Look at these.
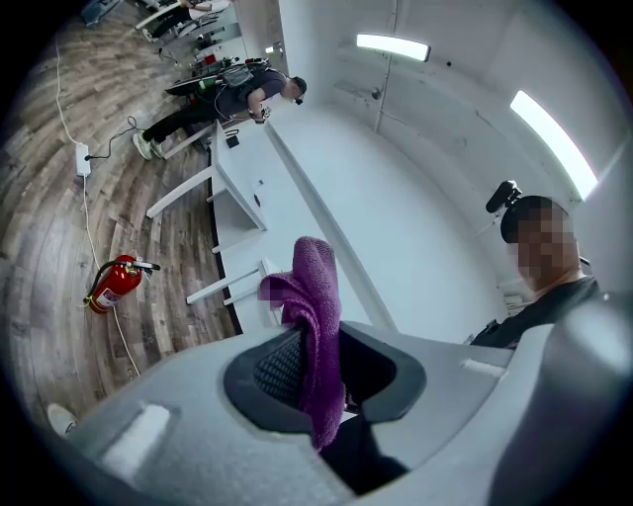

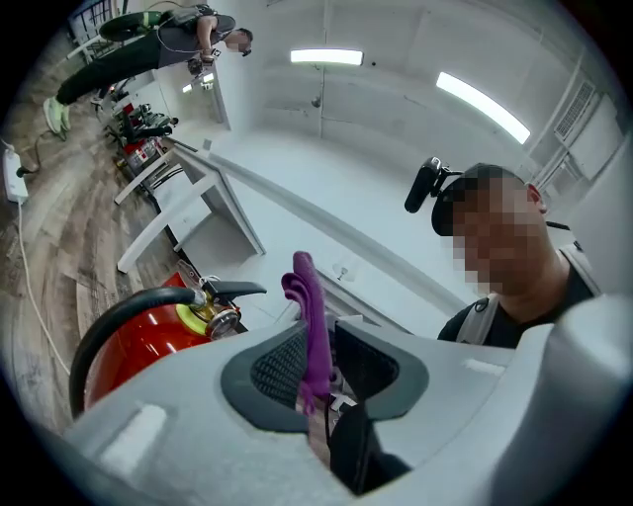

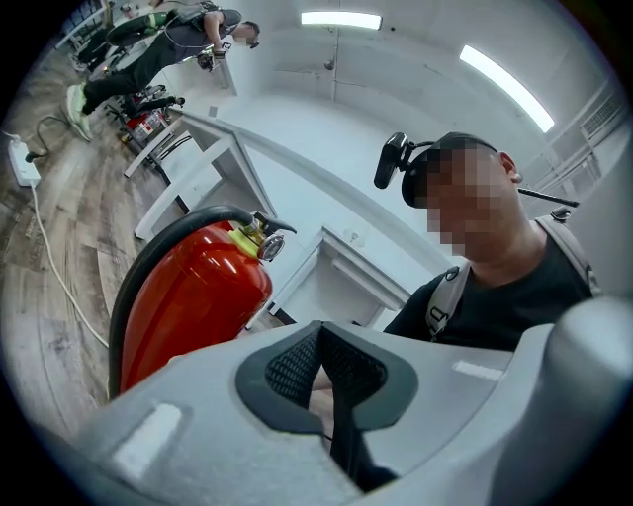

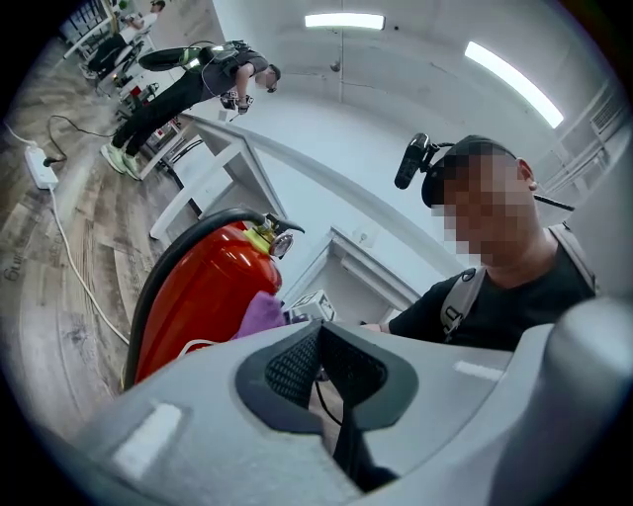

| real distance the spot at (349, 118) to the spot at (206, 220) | 8.9 feet |
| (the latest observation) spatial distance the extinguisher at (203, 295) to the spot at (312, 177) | 5.9 feet |
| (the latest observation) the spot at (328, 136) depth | 5.6 feet |
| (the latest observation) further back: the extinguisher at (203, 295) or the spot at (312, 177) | the spot at (312, 177) |
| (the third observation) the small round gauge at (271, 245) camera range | 0.5 feet |
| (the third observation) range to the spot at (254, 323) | 2.8 feet |
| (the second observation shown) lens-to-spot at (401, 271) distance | 4.6 feet |
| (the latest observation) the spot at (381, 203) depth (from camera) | 4.7 feet |
